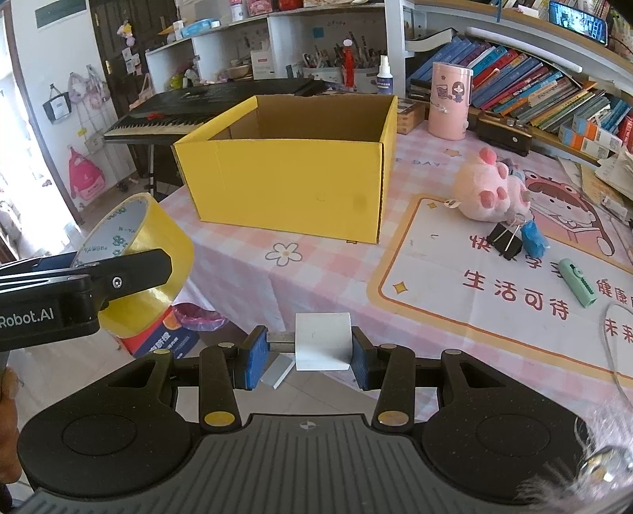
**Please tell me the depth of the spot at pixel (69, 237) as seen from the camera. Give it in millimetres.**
Approximately 1870 mm.

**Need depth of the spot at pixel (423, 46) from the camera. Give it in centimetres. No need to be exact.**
Close to 54 cm.

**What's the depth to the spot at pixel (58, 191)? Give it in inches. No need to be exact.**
The camera is 70 in from the spot at pixel (58, 191).

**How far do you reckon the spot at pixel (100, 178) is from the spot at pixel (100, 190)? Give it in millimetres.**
I'd say 111 mm.

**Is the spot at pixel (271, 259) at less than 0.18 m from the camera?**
no

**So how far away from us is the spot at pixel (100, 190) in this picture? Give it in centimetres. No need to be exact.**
Close to 203 cm.

